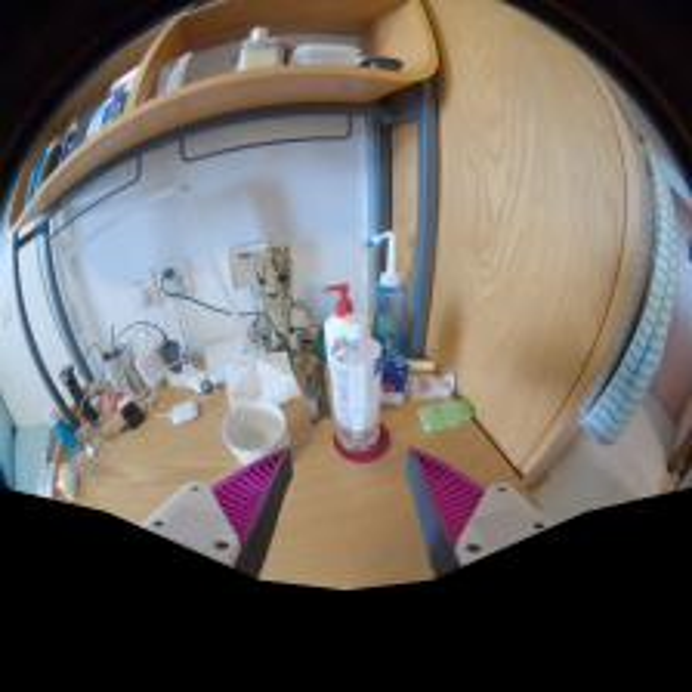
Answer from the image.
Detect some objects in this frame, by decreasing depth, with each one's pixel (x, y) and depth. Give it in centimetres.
- dark blue box: [396, 372]; 48.7 cm
- blue wash bottle: [390, 295]; 47.8 cm
- green packet: [437, 415]; 41.1 cm
- camouflage figurine: [273, 270]; 40.8 cm
- black power adapter: [131, 415]; 38.6 cm
- dark red coaster: [381, 446]; 38.4 cm
- white cup: [251, 430]; 36.8 cm
- clear plastic bottle: [356, 359]; 27.1 cm

